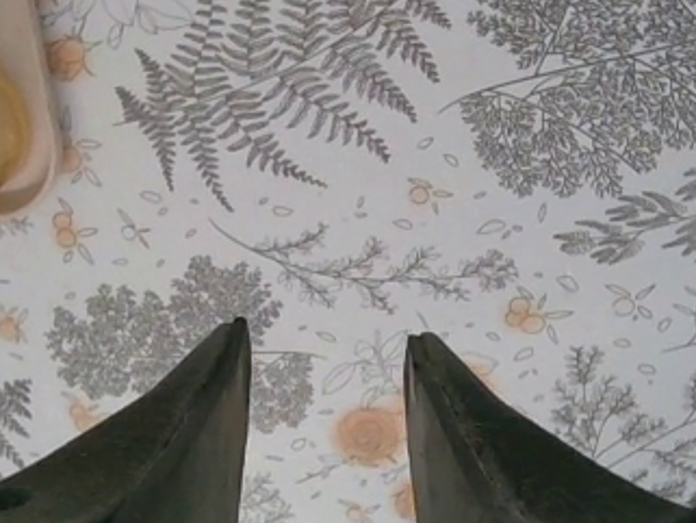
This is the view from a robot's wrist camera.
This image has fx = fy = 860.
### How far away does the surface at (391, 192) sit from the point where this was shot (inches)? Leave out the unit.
13.8

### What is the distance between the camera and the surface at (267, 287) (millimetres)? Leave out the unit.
376

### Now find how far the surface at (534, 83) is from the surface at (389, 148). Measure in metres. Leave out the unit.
0.062

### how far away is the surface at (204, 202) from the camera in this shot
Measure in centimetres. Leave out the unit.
36.9

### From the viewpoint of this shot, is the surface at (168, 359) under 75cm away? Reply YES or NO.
YES.

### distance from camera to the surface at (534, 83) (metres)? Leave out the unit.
0.326

